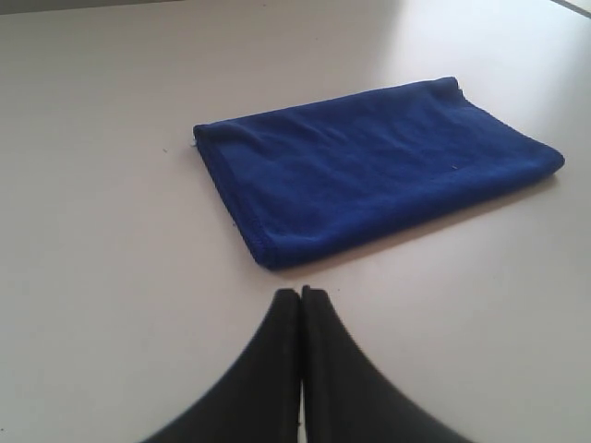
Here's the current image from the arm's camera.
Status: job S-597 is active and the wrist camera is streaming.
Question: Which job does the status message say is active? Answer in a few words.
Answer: Job S-597

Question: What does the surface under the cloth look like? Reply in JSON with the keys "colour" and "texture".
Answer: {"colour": "pale, off-white", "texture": "smooth and plain"}

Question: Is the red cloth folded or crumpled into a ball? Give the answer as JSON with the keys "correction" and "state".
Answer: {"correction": "the cloth is blue, not red", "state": "folded"}

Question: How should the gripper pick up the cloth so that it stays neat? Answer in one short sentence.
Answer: Pinch all the layers together along a folded edge and lift slowly.

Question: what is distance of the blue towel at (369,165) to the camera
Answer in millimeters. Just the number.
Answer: 373

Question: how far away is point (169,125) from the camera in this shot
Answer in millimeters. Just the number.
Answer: 411

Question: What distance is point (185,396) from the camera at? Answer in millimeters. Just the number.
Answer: 227

